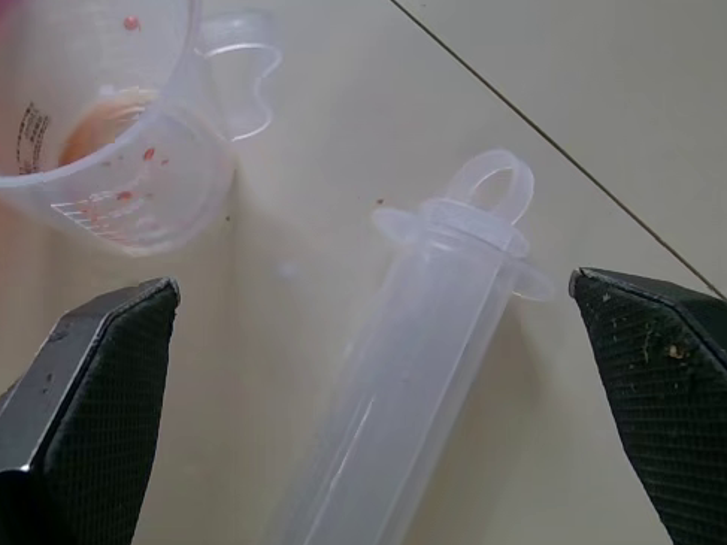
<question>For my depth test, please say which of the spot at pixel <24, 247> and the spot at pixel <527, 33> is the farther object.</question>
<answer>The spot at pixel <527, 33></answer>
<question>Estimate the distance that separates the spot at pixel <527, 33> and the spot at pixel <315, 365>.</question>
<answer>14.8 cm</answer>
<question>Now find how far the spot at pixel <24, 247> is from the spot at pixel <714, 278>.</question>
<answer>24.0 cm</answer>
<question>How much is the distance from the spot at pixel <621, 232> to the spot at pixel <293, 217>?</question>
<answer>11.5 cm</answer>
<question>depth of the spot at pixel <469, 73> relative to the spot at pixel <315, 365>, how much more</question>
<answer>3.0 cm</answer>
